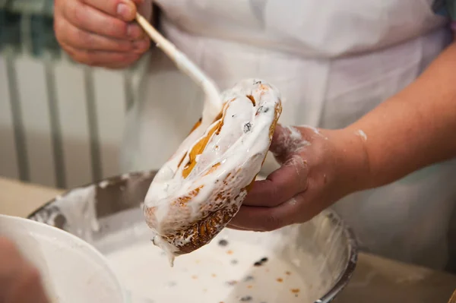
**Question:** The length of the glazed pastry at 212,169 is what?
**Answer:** Approx. 16.0 cm

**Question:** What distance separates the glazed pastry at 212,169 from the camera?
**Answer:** Approx. 61.7 cm

